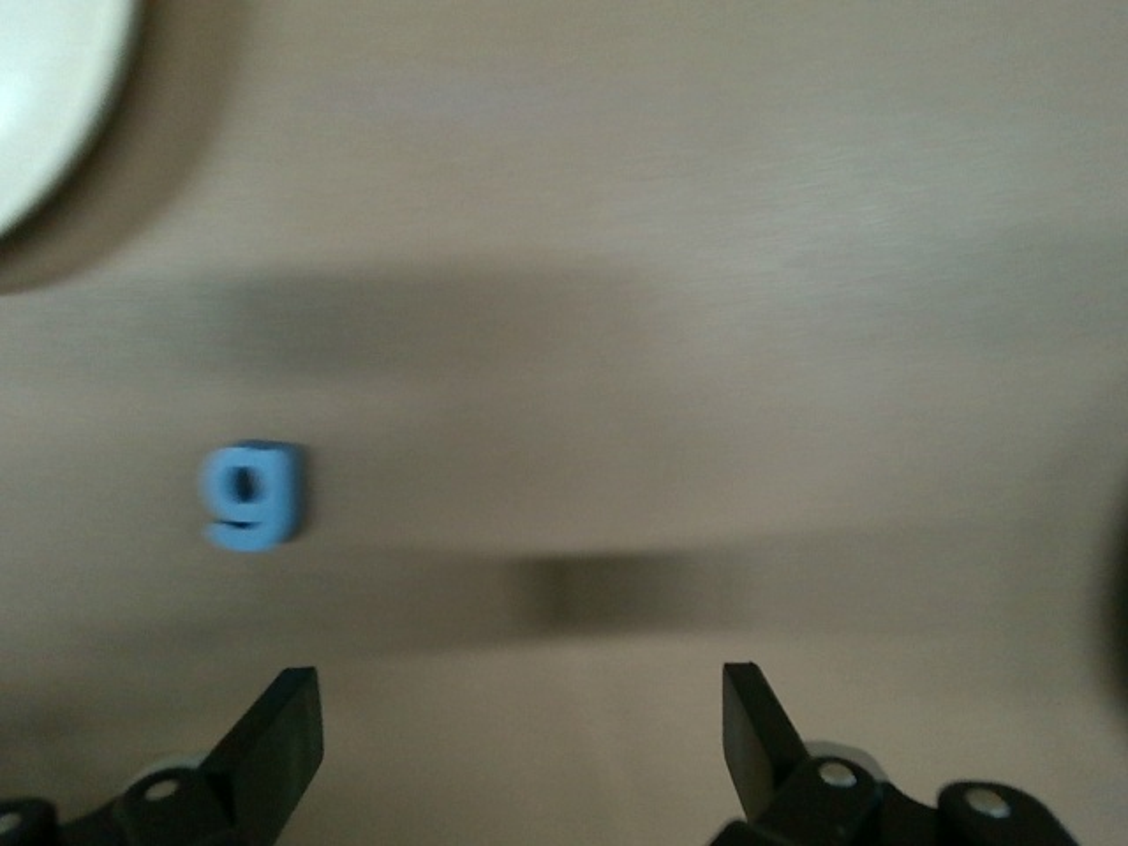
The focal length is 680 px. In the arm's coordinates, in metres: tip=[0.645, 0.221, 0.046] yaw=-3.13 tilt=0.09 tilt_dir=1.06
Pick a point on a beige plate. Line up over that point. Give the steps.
Beige plate: pixel (44, 90)
Where the gripper would land: (538, 585)
Gap right in the picture ≈ -0.126 m
Gap up in the picture ≈ 0.144 m
Picture right, in the arm's axes = (cos(yaw), sin(yaw)) = (cos(-3.13), sin(-3.13)) = (-1.000, -0.012)
Picture up, in the arm's axes = (-sin(yaw), cos(yaw)) = (0.012, -1.000)
Move = gap right × picture right + gap up × picture up = -0.126 × (-1.000, -0.012) + 0.144 × (0.012, -1.000) = (0.128, -0.142) m
Goal = tip + move = (0.645, 0.221) + (0.128, -0.142) = (0.773, 0.079) m
Distance to move = √(0.128² + (-0.142)²) = 0.191 m
Lined up already (within 0.02 m)? 0.191 ≥ 0.02, so no
